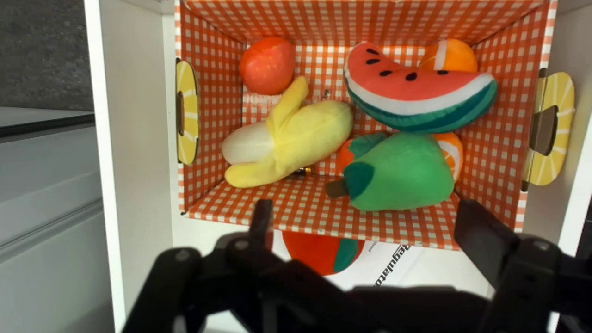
Q: With the camera held level facing south, which way from centre lies the toy basket at (504, 28), west or east?
A: West
Q: Suppose the lens faces north horizontally: is the toy basket at (504, 28) more to the east or west of the image centre?
A: East
Q: Seen from the camera, does reaching the yellow banana plush at (303, 133) from its left put the hand between the green plush toy at (399, 178) and the yellow banana plush at (303, 133)?
A: No
Q: In a left-right mirrored copy of this photo, which side shows the green plush toy at (399, 178), right or left?
A: Left
